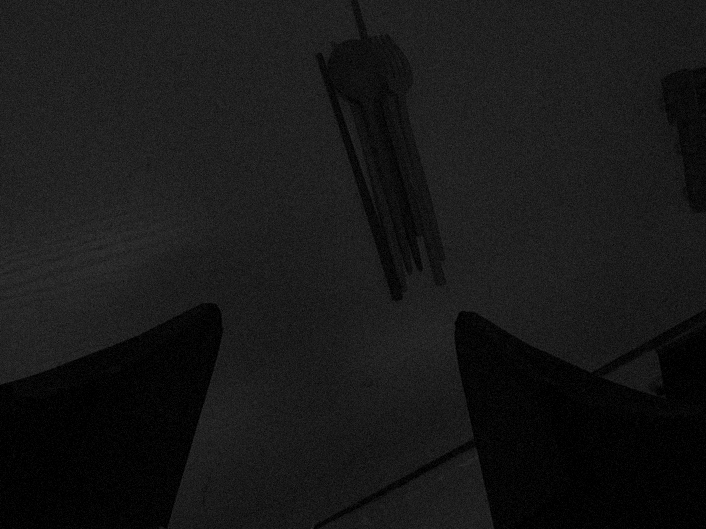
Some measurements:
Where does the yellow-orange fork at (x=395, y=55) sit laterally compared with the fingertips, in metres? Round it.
Right by 0.04 m.
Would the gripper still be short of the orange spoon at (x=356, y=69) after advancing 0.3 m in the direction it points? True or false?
False.
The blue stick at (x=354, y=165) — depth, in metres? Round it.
Around 0.31 m.
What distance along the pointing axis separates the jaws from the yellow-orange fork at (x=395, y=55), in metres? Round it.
Around 0.24 m.
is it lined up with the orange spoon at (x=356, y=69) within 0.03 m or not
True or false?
True.
